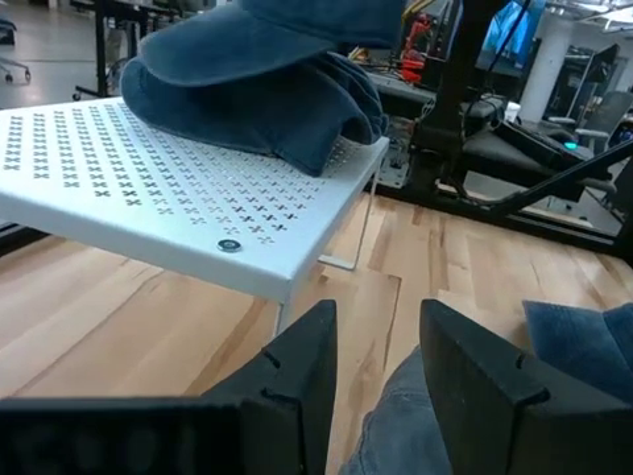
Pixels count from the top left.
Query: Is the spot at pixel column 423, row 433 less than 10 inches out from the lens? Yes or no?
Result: Yes.
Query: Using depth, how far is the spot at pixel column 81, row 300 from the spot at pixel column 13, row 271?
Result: Close to 2.8 inches.
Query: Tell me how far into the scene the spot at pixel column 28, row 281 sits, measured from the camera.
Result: About 13.8 inches.
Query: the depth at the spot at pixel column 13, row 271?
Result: Close to 14.2 inches.
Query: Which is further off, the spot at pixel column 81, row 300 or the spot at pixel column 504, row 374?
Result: The more distant is the spot at pixel column 81, row 300.
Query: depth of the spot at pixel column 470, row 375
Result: Depth: 2.9 inches.
